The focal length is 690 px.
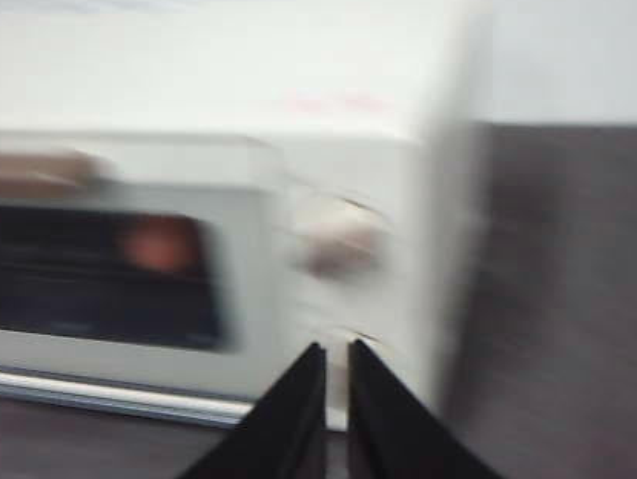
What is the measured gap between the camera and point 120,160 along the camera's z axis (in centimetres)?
30.9

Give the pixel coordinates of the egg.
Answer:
(155, 240)

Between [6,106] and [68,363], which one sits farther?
[68,363]

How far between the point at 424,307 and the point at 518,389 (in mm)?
141

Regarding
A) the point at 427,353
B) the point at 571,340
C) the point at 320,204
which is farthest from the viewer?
the point at 571,340

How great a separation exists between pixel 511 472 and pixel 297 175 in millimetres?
203

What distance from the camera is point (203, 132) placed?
0.29m

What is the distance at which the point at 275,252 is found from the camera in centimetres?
31.5

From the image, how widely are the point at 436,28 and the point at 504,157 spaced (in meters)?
0.32

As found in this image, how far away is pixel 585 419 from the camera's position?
0.39 metres

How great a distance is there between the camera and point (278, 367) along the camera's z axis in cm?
36.2

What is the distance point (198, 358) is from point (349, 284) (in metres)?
0.11

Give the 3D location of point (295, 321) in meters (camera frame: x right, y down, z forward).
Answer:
(-0.011, 0.039, 0.335)

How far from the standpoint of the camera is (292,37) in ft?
1.22

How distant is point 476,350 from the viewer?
17.58 inches

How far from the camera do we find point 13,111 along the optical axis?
0.33 metres

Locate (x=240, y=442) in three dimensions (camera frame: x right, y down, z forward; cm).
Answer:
(-1.0, 2.5, 8.8)

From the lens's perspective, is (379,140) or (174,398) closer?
(379,140)
